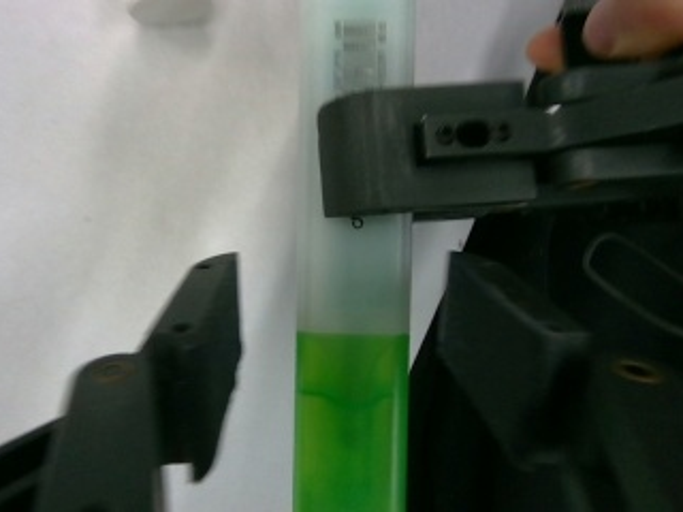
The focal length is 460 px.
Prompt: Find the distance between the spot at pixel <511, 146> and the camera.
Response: 7.6 centimeters, roughly.

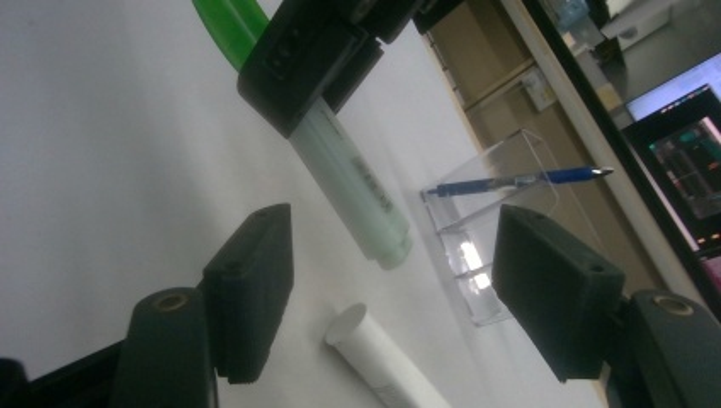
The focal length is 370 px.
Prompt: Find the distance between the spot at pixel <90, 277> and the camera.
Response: 13.1 centimeters, roughly.

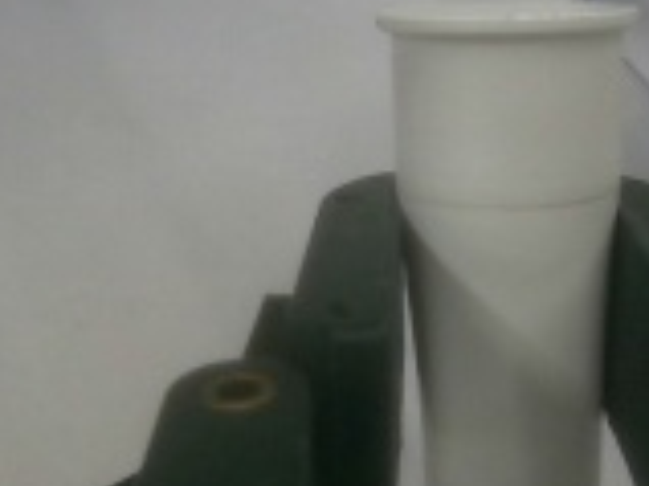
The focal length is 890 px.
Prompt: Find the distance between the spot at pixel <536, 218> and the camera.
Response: 8.3 centimeters, roughly.

